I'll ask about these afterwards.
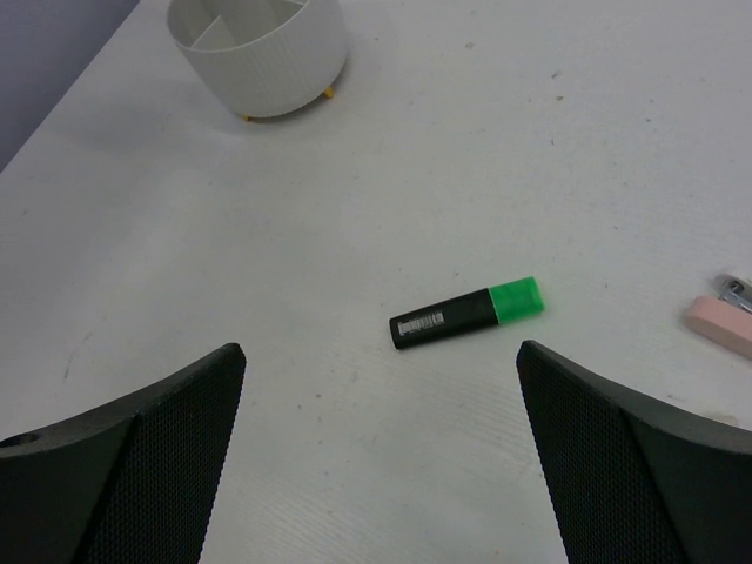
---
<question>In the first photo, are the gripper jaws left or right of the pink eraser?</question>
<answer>Left</answer>
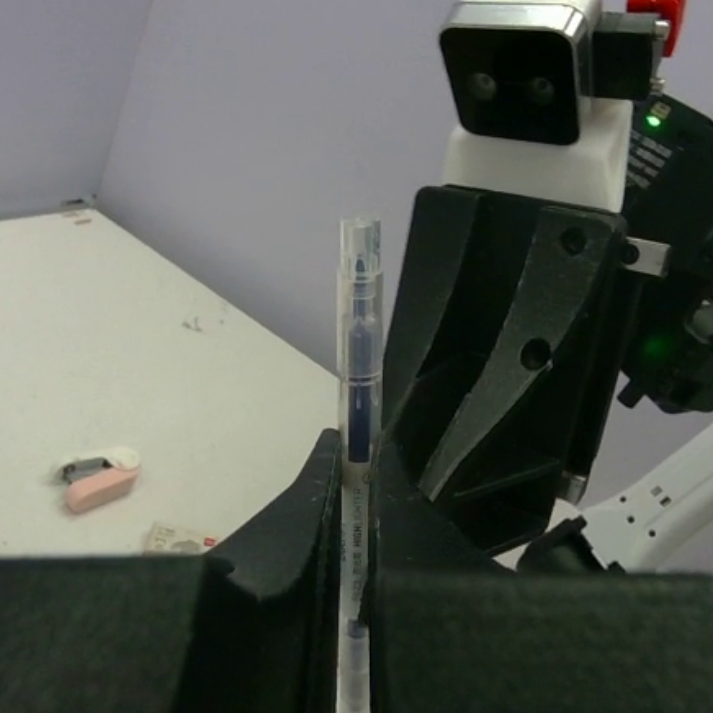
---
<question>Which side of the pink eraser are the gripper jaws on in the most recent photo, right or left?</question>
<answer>Right</answer>
